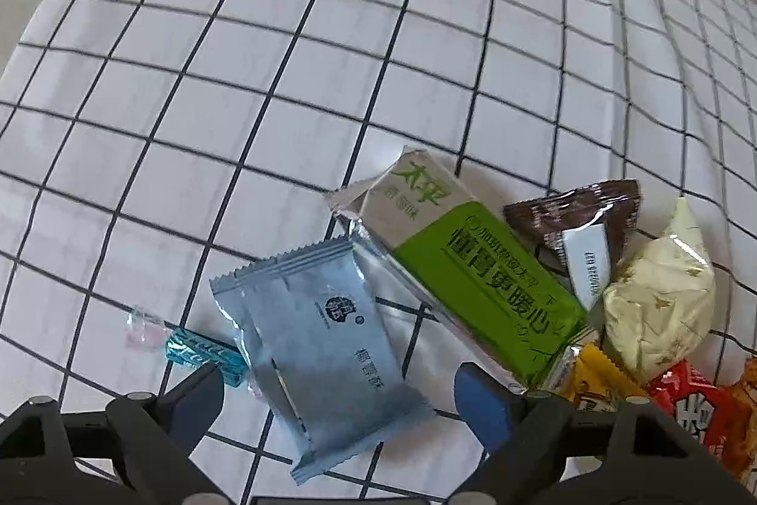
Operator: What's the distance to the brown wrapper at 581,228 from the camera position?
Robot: 6.6 inches
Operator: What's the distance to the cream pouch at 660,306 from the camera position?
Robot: 5.7 inches
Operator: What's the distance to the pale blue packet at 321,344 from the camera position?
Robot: 6.5 inches
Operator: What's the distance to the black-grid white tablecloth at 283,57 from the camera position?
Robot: 8.0 inches
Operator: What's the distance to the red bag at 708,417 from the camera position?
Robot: 6.0 inches
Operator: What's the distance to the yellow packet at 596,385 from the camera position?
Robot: 6.4 inches
